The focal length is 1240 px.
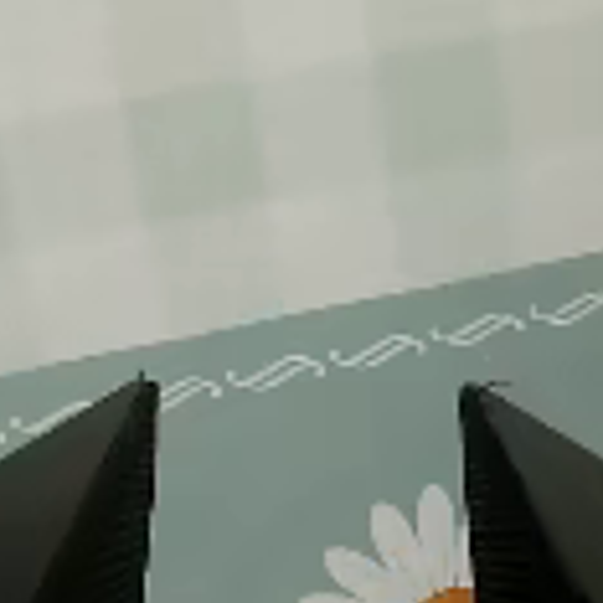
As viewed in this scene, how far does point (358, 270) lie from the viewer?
0.40 m

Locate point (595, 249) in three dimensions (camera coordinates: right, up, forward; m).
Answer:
(0.098, 0.017, 0.410)

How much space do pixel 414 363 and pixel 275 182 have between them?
0.08 meters

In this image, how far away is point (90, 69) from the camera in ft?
1.19

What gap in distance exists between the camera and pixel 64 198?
37.4 cm

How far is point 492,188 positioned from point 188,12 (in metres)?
0.11

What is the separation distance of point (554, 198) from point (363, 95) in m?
0.07

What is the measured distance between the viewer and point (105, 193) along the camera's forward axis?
1.231 feet

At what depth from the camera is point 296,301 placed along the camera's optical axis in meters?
0.40

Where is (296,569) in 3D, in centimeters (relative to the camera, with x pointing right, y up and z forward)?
(-0.2, -9.1, 42.7)

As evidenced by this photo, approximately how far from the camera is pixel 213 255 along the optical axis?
0.39 meters

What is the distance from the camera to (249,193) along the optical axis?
383 millimetres

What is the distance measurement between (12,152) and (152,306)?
0.06 m

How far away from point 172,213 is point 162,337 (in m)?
0.04

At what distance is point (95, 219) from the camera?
1.237ft

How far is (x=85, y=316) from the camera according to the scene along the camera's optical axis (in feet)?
1.27

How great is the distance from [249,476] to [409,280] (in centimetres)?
8.4

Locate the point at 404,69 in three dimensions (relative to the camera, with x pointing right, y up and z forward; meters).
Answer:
(0.032, 0.072, 0.379)
